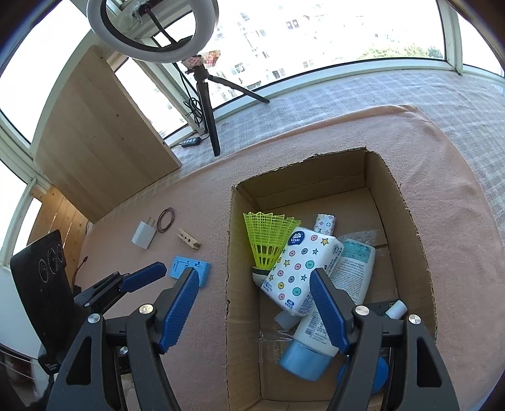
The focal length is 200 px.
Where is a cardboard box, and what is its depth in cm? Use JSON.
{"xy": [407, 221], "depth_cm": 13.0}
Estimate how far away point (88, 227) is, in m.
0.655
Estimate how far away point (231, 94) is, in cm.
44.9
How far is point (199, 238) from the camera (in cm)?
30.5
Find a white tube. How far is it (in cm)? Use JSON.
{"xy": [352, 276], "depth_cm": 15.8}
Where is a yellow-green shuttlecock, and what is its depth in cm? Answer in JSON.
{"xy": [267, 237], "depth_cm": 19.6}
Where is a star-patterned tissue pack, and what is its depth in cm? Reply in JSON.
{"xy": [301, 269], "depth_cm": 16.3}
